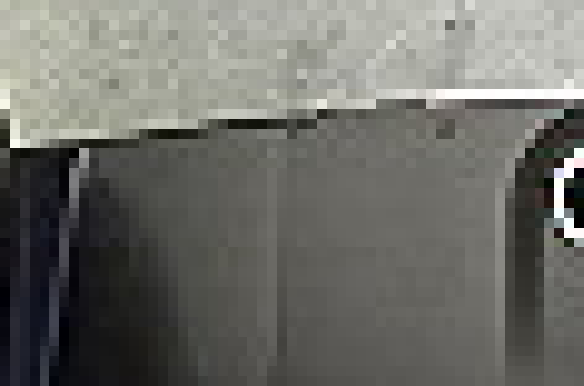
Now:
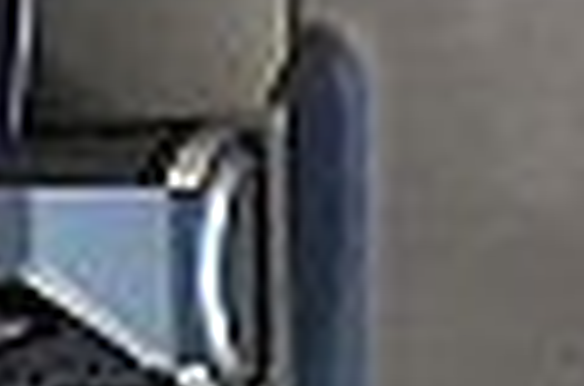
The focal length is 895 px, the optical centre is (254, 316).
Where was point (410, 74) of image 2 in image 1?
out of view
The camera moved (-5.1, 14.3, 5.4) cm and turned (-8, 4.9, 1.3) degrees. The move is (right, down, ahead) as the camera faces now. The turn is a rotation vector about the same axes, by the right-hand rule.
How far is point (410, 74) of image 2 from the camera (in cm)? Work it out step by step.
Same point in image 1: out of view, so can't triangulate
Estimated depth ≈ 40.6 cm
